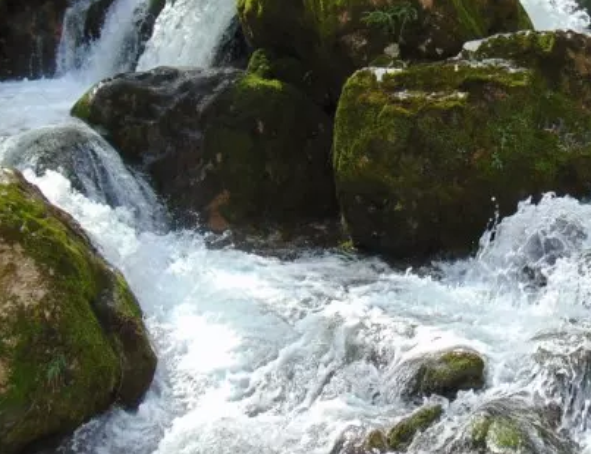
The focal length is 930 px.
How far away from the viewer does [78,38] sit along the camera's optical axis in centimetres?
1129

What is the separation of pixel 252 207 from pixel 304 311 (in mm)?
1755

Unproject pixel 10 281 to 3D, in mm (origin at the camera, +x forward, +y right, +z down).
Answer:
(5220, -1491, 295)

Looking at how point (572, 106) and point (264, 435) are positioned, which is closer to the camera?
point (264, 435)

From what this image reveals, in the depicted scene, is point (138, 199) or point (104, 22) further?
point (104, 22)

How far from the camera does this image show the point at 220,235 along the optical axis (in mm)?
7661

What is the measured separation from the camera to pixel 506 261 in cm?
649

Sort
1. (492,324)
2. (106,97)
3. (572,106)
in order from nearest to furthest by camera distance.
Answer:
(492,324), (572,106), (106,97)

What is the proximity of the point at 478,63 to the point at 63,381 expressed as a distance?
3.79 meters

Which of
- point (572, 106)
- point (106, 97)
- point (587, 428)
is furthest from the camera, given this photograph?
point (106, 97)

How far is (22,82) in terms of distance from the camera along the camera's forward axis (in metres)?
11.0

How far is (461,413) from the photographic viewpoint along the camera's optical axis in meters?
4.72

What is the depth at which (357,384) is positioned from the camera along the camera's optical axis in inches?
211

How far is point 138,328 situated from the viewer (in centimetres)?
570

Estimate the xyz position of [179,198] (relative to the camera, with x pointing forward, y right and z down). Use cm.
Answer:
(793, -94, -23)

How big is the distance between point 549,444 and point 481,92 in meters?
3.18

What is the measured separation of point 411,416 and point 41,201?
2675 millimetres

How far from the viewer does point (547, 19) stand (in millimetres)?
9116

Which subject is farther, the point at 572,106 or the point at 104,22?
the point at 104,22

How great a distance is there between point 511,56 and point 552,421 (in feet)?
11.0

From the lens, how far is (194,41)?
992 centimetres

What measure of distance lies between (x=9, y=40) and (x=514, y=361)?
8.22m

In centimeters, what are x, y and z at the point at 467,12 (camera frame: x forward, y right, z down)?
(760, 141, -177)
